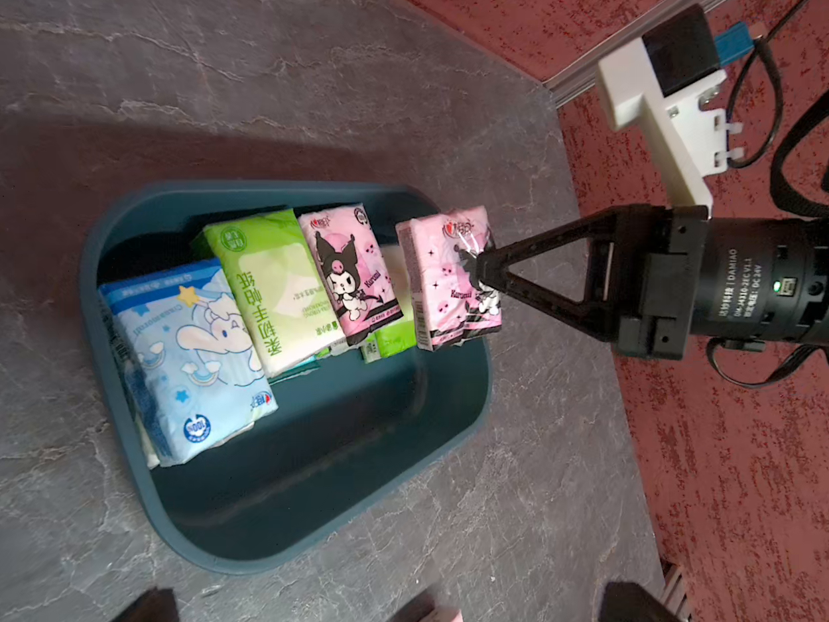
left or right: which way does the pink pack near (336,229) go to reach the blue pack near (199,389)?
Left

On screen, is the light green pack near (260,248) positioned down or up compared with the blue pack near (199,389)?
Up

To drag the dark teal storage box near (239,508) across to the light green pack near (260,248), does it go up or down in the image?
Up

